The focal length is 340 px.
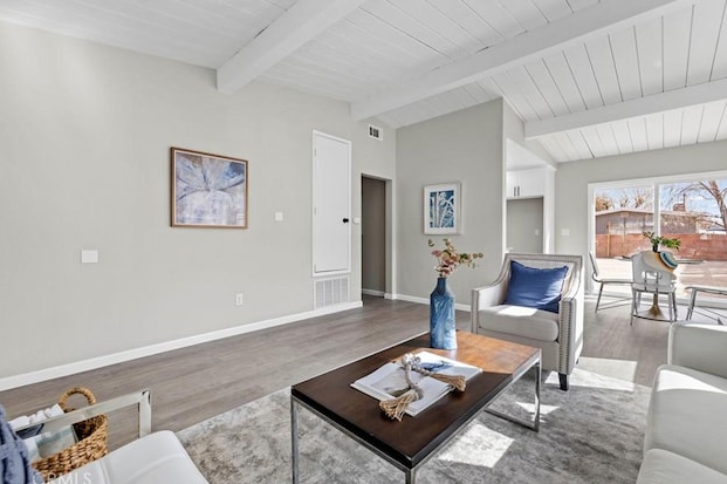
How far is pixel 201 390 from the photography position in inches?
93.1

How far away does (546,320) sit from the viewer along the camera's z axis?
7.93ft

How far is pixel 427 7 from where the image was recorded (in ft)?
9.16

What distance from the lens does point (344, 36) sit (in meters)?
3.24

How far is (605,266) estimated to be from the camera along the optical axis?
20.4ft

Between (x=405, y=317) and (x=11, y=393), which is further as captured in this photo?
(x=405, y=317)

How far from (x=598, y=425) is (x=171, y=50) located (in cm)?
437

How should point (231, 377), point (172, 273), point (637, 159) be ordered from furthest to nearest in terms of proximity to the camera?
point (637, 159) → point (172, 273) → point (231, 377)

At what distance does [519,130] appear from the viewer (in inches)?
198

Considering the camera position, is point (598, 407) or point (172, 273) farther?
point (172, 273)

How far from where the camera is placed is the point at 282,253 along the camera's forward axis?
13.6 feet

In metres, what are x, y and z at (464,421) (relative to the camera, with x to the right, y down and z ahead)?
(0.36, 0.64, 1.21)

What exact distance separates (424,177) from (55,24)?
4384mm

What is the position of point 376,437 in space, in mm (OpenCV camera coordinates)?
(41, 630, 1086)

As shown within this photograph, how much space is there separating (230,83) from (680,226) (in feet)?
22.9

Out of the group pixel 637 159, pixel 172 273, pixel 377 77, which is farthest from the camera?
pixel 637 159

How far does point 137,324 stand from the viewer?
3055mm

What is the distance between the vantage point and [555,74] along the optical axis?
391cm

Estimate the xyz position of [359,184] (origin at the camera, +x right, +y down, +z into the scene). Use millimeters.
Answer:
(-54, -878, 5128)

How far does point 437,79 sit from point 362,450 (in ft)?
12.0

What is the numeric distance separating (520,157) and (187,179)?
5.02 metres

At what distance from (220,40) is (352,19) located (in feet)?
4.03

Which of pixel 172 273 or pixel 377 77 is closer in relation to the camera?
pixel 172 273
